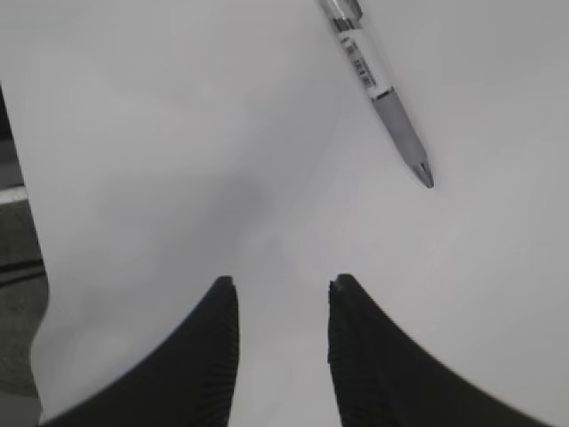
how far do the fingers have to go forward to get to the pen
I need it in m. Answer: around 0.120 m
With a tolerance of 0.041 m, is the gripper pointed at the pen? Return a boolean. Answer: false
